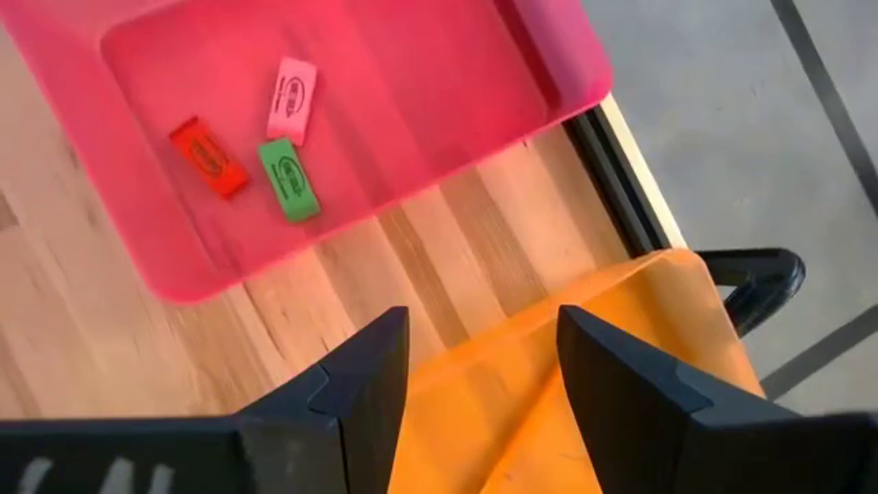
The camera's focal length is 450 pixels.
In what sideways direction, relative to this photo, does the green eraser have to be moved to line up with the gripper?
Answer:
right
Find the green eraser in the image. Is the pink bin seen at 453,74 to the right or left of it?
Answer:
right
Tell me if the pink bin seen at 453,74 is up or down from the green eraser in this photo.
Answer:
up
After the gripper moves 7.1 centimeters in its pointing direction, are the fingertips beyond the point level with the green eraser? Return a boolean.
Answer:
false
